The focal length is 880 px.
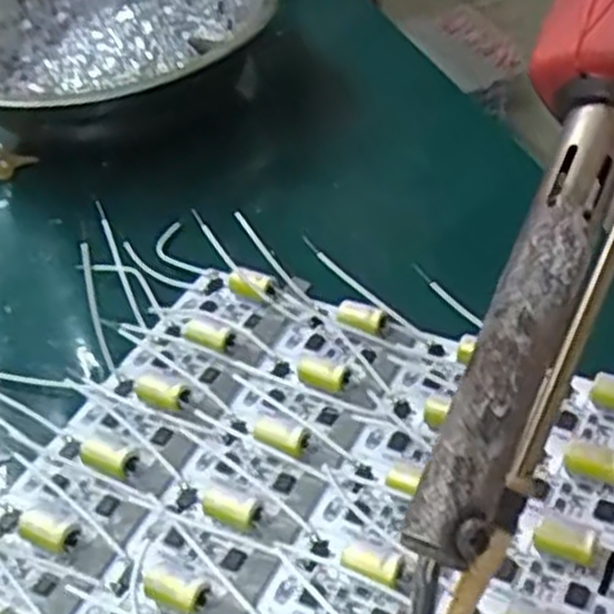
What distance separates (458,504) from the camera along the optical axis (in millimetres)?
138

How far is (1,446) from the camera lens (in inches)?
8.90

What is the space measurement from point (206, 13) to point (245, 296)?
0.160 meters

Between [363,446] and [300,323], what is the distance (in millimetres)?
47

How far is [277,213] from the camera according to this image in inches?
11.46

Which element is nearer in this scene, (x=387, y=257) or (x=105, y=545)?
(x=105, y=545)

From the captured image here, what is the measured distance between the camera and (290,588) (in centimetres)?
18.7

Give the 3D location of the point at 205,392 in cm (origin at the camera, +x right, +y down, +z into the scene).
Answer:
(-2.6, 2.2, 22.7)

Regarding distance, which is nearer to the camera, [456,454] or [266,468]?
[456,454]

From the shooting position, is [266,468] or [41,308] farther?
[41,308]

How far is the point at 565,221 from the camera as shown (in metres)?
0.150

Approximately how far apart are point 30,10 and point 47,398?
7.73 inches

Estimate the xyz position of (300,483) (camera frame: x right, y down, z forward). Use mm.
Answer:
(-1, 42, 206)

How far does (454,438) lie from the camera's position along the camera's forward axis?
14.1cm

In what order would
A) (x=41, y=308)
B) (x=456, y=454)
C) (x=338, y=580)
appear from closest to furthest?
1. (x=456, y=454)
2. (x=338, y=580)
3. (x=41, y=308)

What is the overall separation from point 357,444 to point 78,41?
8.77 inches

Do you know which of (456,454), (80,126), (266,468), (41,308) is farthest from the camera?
(80,126)

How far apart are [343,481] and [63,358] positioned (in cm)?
9.3

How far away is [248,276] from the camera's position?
0.251 meters

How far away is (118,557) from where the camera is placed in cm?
19.7

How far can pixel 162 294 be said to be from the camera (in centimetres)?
27.0

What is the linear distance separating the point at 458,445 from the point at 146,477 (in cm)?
9.7

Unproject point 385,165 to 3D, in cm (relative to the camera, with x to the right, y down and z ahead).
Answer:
(2.7, -4.8, 29.9)
